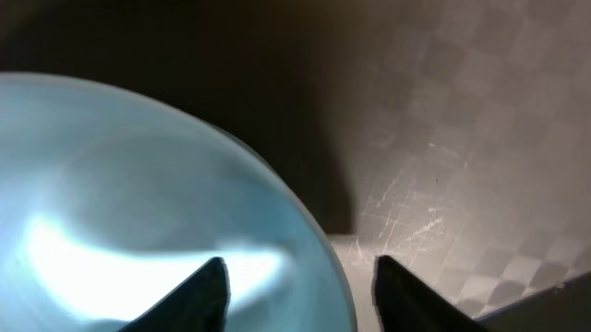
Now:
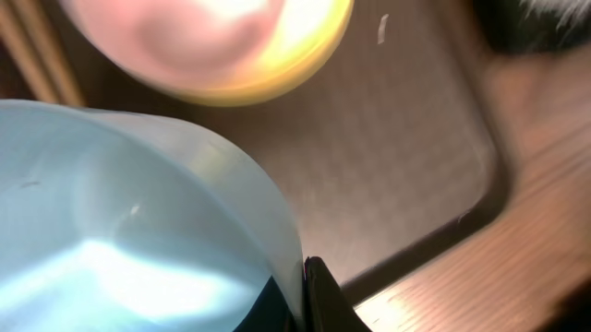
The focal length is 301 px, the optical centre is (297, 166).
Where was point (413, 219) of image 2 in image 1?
[566, 239]
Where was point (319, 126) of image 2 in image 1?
[385, 38]
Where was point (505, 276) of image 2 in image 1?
out of view
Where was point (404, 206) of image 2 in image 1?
[554, 214]
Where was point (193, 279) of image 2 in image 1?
out of view
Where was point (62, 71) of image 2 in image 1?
out of view
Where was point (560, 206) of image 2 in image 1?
out of view
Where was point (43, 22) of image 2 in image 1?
out of view
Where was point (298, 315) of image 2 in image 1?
on the gripper
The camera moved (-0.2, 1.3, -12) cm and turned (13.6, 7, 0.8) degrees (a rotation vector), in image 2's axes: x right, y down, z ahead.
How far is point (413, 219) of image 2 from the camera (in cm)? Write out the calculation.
In image 1: (566, 239)
Lens distortion: small
With the camera's turn undone = (566, 239) rotated by (-13.6, -7, -0.8) degrees = (526, 306)
Shift in x = 526 − 413 = 113 px
Pixels from centre = 526 − 297 = 229 px
Depth = (focal length × move right − pixels from centre × move ahead) / shift = (301 × (-0.2) − 229 × (-12)) / 113 = (-60.2 − (-2748)) / 113 = 2687.8 / 113 = 23.8 cm
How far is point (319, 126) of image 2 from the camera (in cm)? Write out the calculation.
In image 1: (385, 38)
Lens distortion: small
With the camera's turn undone = (385, 38) rotated by (-13.6, -7, -0.8) degrees = (341, 117)
Shift in x = 341 − 319 = 22 px
Pixels from centre = 341 − 297 = 44 px
Depth = (focal length × move right − pixels from centre × move ahead) / shift = (301 × (-0.2) − 44 × (-12)) / 22 = (-60.2 − (-528)) / 22 = 467.8 / 22 = 21.3 cm
